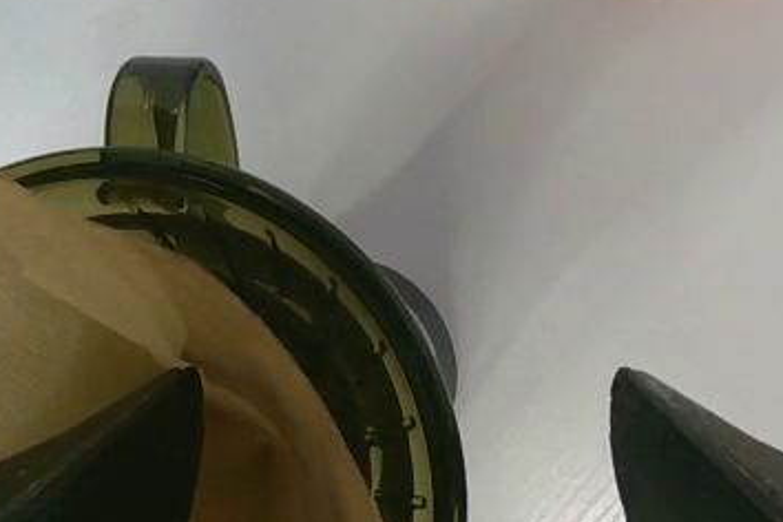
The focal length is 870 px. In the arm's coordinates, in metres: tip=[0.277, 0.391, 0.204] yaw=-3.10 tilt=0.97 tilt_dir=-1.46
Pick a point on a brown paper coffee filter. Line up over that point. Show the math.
Brown paper coffee filter: at (43, 312)
Where the gripper would land: (403, 388)
Error right in the image ~ -0.052 m
Error up in the image ~ 0.012 m
Image right, in the arm's axes = (cos(yaw), sin(yaw)) = (cos(-3.10), sin(-3.10)) = (-0.999, -0.042)
Image up, in the arm's axes = (-sin(yaw), cos(yaw)) = (0.042, -0.999)
Move = error right * image right + error up * image up = -0.052 * (-0.999, -0.042) + 0.012 * (0.042, -0.999) = (0.052, -0.010) m
Target = tip + move = (0.277, 0.391) + (0.052, -0.010) = (0.329, 0.381) m
Length of the move = sqrt(0.052**2 + (-0.010)**2) = 0.053 m
Already lined up (within 0.02 m)? 0.053 >= 0.02, so no
